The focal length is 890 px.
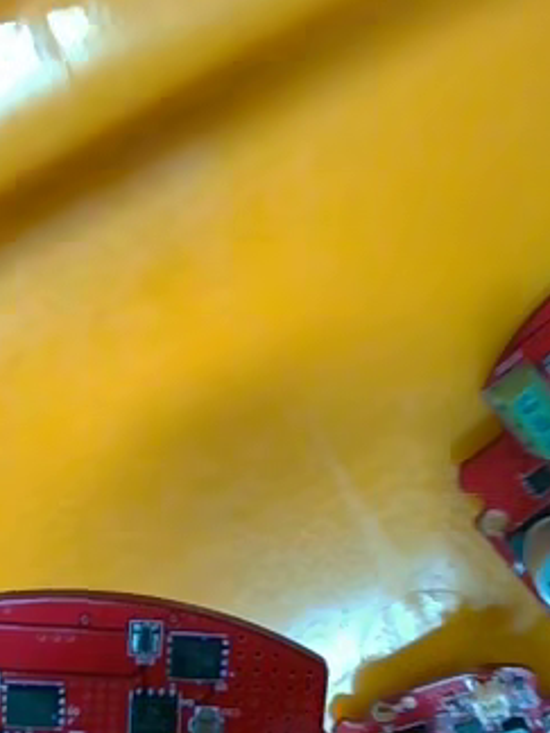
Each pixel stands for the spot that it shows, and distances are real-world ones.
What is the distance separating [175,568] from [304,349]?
2.28 inches

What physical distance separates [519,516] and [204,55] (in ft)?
0.367

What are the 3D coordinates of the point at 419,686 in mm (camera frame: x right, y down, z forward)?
(35, 77, 207)

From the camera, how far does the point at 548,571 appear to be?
173 mm

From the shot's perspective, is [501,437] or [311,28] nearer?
[311,28]

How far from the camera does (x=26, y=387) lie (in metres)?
0.180

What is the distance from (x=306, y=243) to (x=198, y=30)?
0.137ft

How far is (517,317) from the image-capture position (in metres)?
0.180

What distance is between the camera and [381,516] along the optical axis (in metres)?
0.193

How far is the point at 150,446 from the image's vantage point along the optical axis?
0.608 ft

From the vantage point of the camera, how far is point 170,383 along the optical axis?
181 millimetres

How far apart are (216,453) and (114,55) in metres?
0.078

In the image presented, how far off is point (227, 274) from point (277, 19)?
1.82 inches

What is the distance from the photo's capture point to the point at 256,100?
16.4 cm

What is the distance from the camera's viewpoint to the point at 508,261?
176 mm

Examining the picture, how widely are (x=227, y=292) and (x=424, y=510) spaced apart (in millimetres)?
65

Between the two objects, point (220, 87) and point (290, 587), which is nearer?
point (220, 87)

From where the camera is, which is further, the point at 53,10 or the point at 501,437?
the point at 501,437

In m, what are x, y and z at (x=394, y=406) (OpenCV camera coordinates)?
(0.025, 0.009, 0.185)

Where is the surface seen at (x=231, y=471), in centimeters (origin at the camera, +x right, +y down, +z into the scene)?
(-0.9, 2.3, 18.8)

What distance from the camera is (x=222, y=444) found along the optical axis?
0.610 feet
